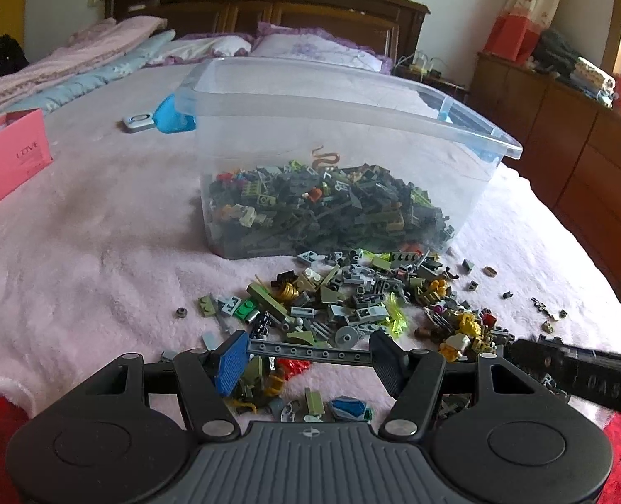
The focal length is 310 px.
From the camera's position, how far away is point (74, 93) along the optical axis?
73.3cm

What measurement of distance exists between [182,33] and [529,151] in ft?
6.75

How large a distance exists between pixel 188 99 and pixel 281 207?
0.352ft

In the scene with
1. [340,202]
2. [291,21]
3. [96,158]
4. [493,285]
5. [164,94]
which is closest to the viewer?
[340,202]

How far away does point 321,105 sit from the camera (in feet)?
0.55

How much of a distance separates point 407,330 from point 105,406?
208 millimetres

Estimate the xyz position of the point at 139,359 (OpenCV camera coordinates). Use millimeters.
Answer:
(-56, 34, 85)

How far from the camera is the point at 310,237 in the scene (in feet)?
0.84

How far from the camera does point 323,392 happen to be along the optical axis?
0.585 ft

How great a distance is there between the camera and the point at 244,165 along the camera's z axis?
200mm

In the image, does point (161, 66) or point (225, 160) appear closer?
point (225, 160)

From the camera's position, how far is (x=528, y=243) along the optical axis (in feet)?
1.16

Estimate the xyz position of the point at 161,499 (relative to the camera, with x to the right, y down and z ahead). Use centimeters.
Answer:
(-2.5, 4.2, 3.5)

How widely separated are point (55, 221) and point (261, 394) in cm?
28.8

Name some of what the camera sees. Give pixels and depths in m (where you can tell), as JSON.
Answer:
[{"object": "clear plastic bin", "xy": [325, 165]}, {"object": "fluffy pink blanket", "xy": [96, 269], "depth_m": 0.217}, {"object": "headboard", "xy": [262, 8], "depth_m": 1.403}, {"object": "box", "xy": [5, 161]}, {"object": "long grey studded plastic beam", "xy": [310, 353], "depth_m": 0.141}]

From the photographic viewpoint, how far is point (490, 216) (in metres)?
0.39

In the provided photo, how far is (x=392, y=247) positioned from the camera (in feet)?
0.93

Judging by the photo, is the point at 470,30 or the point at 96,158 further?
the point at 470,30
